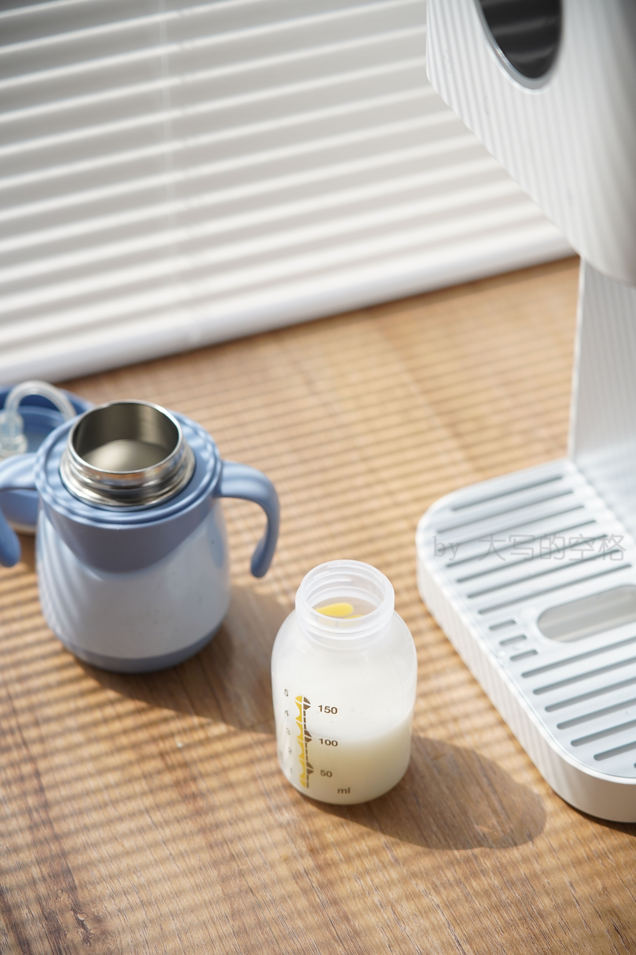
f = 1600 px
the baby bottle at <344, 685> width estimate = 2.3 inches
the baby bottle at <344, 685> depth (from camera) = 25.9 inches
